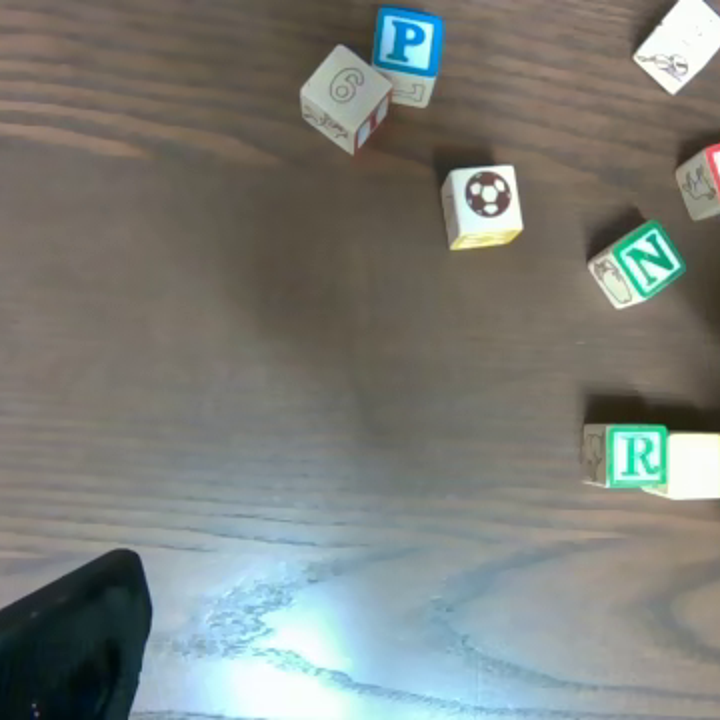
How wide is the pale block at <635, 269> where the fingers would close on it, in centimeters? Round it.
4 cm.
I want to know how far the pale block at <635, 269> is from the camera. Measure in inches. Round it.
12 in.
